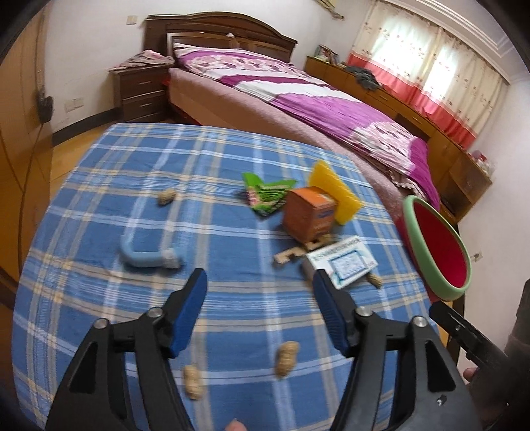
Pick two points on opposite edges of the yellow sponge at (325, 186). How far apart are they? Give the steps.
Physical size ≈ 7.4 cm
Endpoints: (311, 170), (353, 217)
Size in the image = sqrt((353 - 311)^2 + (217 - 170)^2) = 63 px
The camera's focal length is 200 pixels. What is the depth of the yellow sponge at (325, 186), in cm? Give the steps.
Distance from the camera = focal length * physical size / size in the image = 200 * 7.4 / 63 = 23.5 cm
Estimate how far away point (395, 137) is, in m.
1.042
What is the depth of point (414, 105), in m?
2.043
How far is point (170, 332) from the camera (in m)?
0.064
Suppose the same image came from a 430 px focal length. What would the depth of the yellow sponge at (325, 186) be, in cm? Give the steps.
Distance from the camera = focal length * physical size / size in the image = 430 * 7.4 / 63 = 50.5 cm
